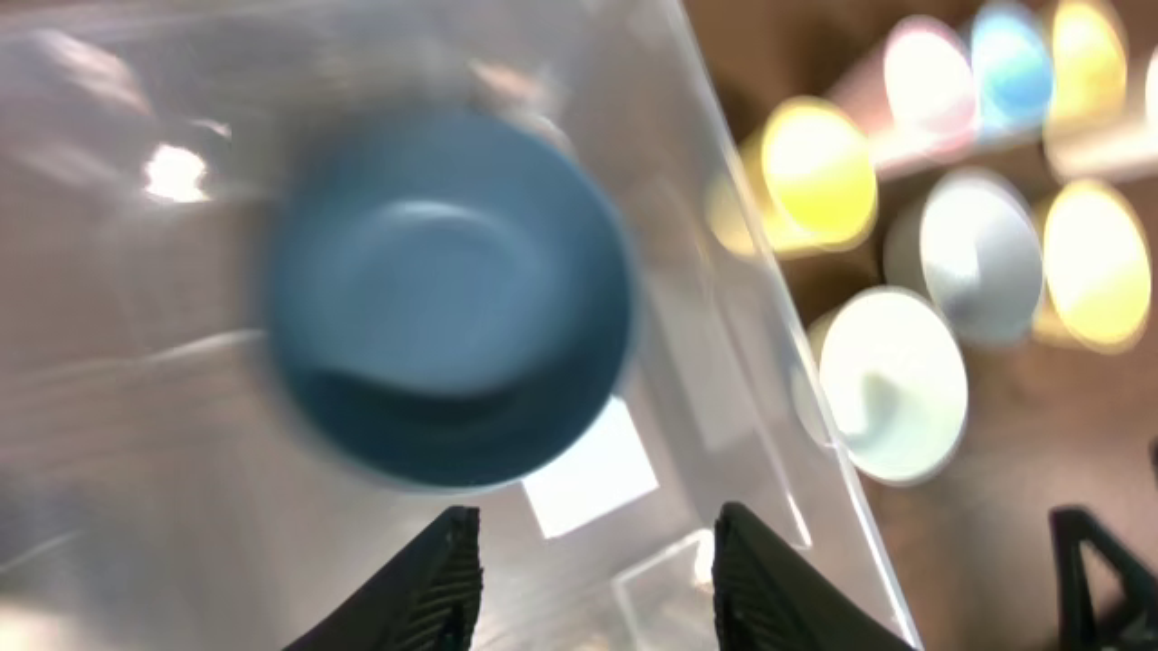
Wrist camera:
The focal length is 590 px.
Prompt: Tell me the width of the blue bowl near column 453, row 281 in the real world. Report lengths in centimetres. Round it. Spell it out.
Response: Eighteen centimetres

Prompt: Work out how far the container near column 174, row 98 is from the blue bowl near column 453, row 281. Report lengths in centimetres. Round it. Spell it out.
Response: Seventeen centimetres

